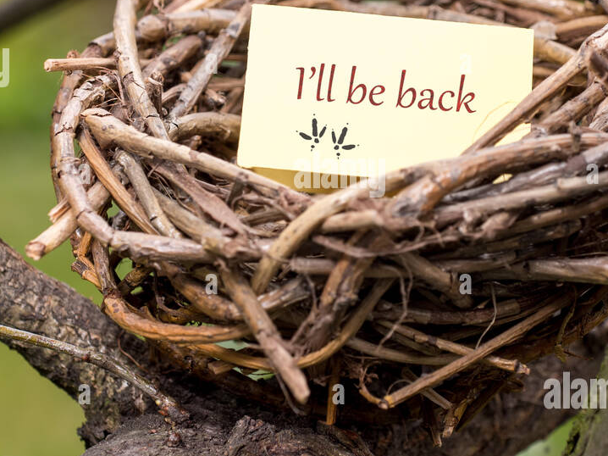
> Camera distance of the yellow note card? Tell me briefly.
0.438 metres or so.
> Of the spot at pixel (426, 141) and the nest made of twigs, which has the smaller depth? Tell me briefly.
the nest made of twigs
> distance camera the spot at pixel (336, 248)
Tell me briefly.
I'd estimate 0.343 metres.
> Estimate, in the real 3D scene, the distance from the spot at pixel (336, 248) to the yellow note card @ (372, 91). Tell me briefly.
0.106 metres
